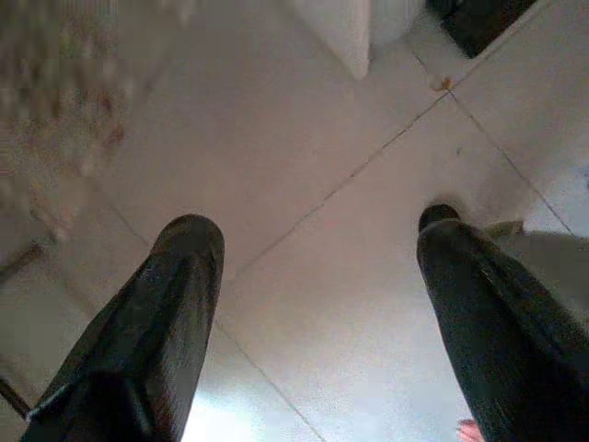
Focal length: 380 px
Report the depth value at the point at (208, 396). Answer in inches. About 29.8 inches.
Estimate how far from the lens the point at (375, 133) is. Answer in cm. Roughly 60.4 centimeters.
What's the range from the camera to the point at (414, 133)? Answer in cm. 59.5 centimeters or so.
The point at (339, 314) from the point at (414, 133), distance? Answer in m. Best guess: 0.337 meters.
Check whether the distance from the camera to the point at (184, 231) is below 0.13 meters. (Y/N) Y
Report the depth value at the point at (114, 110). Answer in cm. Approximately 68.8 centimeters.
